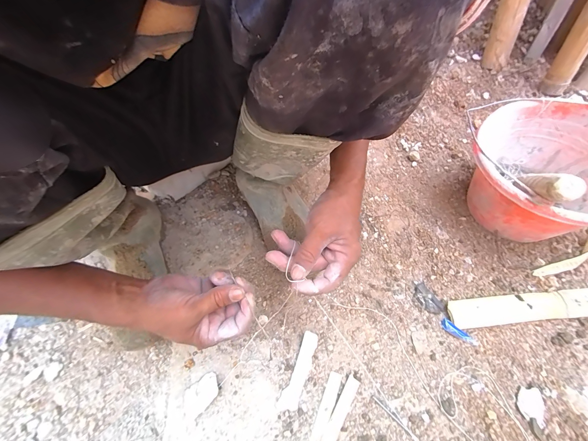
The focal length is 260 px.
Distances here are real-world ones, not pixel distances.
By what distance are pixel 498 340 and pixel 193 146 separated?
52.6 cm

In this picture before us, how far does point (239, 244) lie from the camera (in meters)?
0.47

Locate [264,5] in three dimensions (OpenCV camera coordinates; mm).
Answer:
(-13, -98, 119)

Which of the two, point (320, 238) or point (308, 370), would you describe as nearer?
point (320, 238)

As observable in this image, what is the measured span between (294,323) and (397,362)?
0.16 meters

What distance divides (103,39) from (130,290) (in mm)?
229

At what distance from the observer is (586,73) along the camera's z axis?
0.64 m

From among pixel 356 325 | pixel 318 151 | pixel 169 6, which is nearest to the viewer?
pixel 169 6

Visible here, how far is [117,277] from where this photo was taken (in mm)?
290

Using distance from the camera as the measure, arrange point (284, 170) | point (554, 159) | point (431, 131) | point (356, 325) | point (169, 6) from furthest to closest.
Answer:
1. point (431, 131)
2. point (554, 159)
3. point (356, 325)
4. point (284, 170)
5. point (169, 6)

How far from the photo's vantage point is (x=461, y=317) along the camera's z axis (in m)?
0.41

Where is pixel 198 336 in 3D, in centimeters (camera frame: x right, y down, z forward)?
(-10.3, 12.5, 28.2)

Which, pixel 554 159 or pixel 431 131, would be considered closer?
pixel 554 159

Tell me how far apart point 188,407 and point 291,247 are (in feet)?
0.88

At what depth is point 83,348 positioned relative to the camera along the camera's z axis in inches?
17.38

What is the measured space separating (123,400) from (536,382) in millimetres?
606

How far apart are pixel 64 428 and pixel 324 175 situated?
2.001 ft

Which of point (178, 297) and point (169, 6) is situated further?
point (178, 297)

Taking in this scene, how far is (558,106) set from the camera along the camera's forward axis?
1.407 ft

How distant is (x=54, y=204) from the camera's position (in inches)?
7.84

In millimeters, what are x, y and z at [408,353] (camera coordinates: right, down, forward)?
(171, 200, 394)

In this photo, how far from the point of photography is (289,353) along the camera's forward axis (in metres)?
0.40

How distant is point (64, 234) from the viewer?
0.767ft
